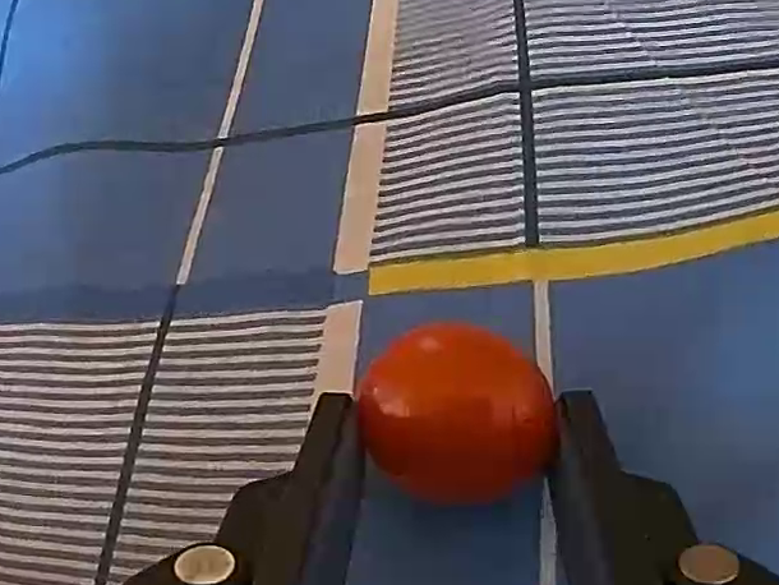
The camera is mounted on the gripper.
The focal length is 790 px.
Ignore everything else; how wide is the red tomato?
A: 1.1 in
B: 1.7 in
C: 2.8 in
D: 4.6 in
A

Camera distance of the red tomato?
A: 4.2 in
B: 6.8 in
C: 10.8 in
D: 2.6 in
A

